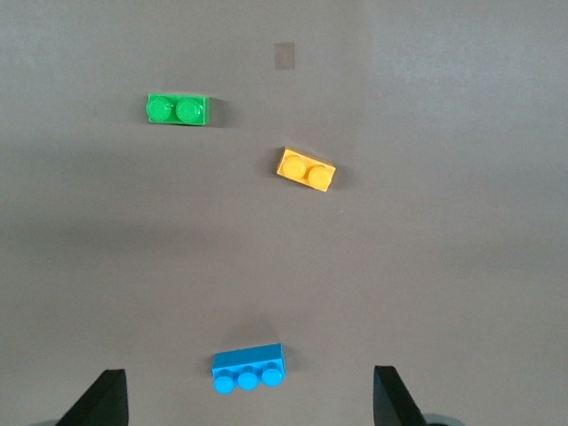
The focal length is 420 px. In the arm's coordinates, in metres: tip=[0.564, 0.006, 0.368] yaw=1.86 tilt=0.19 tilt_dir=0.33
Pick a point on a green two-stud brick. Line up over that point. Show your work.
Green two-stud brick: at (183, 110)
Spot straight below the gripper: (267, 184)
Offset right in the image: about -0.088 m
Offset up in the image: about 0.095 m
Image right, in the arm's axes = (cos(yaw), sin(yaw)) = (cos(1.86), sin(1.86)) = (-0.285, 0.958)
Image up, in the arm's axes = (-sin(yaw), cos(yaw)) = (-0.958, -0.285)
Move = offset right * image right + offset up * image up = -0.088 * (-0.285, 0.958) + 0.095 * (-0.958, -0.285) = (-0.066, -0.111) m
Goal = tip + move = (0.564, 0.006) + (-0.066, -0.111) = (0.498, -0.105) m
Distance to move = sqrt((-0.066)^2 + (-0.111)^2) = 0.129 m
Lined up before the move (within 0.02 m)? 0.129 >= 0.02, so no
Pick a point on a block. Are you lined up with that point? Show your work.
Block: at (245, 368)
Spot straight below the gripper: (267, 184)
Offset right in the image: about -0.036 m
Offset up in the image: about -0.238 m
Image right, in the arm's axes = (cos(yaw), sin(yaw)) = (cos(1.86), sin(1.86)) = (-0.285, 0.958)
Image up, in the arm's axes = (-sin(yaw), cos(yaw)) = (-0.958, -0.285)
Move = offset right * image right + offset up * image up = -0.036 * (-0.285, 0.958) + (-0.238) * (-0.958, -0.285) = (0.238, 0.033) m
Goal = tip + move = (0.564, 0.006) + (0.238, 0.033) = (0.802, 0.039) m
Distance to move = sqrt(0.238^2 + 0.033^2) = 0.240 m
Lined up (within 0.02 m)? 0.240 >= 0.02, so no
